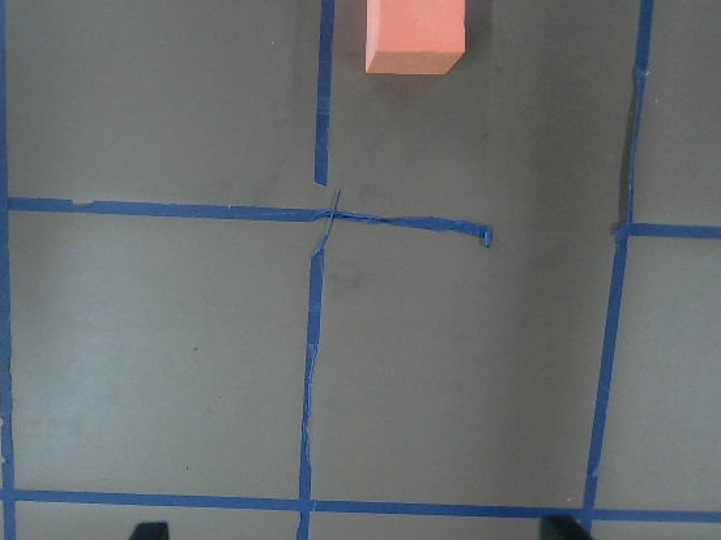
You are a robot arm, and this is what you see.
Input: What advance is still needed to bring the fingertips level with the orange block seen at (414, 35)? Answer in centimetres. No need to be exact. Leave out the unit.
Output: 26
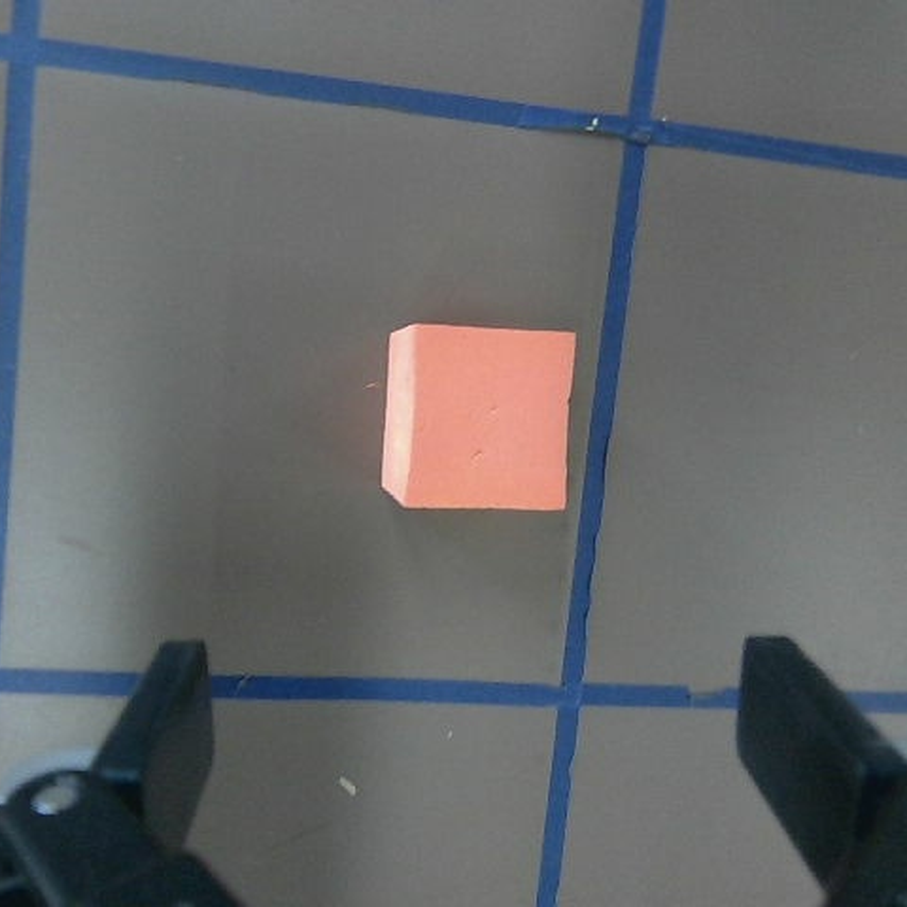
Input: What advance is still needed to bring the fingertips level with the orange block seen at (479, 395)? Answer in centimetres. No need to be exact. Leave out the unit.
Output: 15
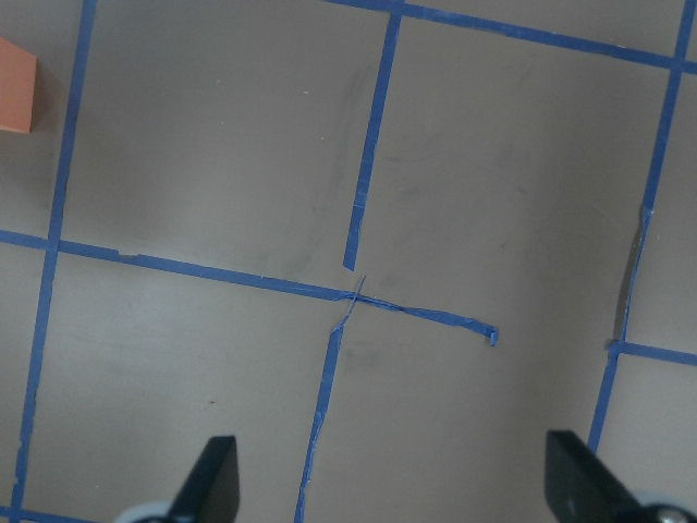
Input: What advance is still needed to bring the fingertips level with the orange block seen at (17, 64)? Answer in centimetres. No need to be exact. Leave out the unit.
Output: 24
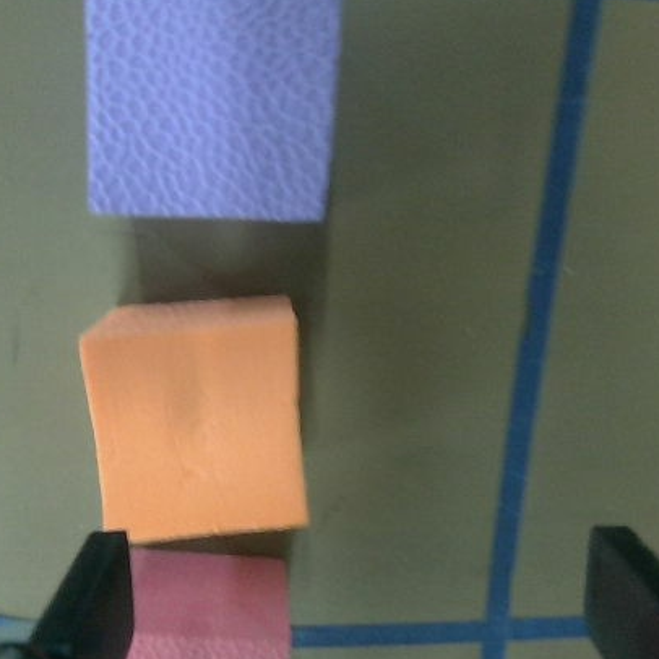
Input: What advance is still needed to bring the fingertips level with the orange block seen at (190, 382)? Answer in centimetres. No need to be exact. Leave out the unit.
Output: 6
